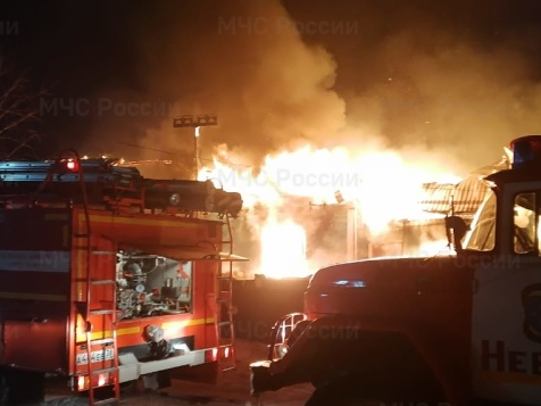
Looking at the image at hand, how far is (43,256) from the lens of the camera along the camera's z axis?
6.90 m

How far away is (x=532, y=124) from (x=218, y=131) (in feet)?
38.4

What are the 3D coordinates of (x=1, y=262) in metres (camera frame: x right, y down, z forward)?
(-2.76, 0.62, 7.19)

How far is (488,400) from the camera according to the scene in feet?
13.6

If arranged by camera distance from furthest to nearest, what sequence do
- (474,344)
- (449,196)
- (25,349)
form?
1. (449,196)
2. (25,349)
3. (474,344)

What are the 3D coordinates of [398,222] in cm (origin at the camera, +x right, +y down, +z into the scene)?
(365, 55, 1921)

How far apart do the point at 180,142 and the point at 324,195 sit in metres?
9.09

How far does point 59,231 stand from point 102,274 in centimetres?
60

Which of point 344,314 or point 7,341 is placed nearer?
point 344,314

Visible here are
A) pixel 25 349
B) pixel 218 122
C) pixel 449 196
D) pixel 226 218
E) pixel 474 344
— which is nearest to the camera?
pixel 474 344

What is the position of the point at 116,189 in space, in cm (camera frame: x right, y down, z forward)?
(-159, -13, 720)

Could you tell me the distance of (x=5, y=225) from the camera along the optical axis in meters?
7.22

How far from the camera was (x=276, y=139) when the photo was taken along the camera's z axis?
2276 cm

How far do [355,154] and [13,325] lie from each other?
15171 millimetres

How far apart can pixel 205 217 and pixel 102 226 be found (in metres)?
1.99

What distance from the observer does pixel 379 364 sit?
14.9 feet

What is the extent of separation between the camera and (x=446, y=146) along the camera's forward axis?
20311 millimetres

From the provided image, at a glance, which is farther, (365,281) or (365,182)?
(365,182)

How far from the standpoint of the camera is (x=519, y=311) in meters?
4.06

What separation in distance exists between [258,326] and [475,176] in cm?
615

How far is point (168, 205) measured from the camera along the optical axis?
25.6ft

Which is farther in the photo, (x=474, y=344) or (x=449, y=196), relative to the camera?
(x=449, y=196)

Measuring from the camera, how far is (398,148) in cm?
2078
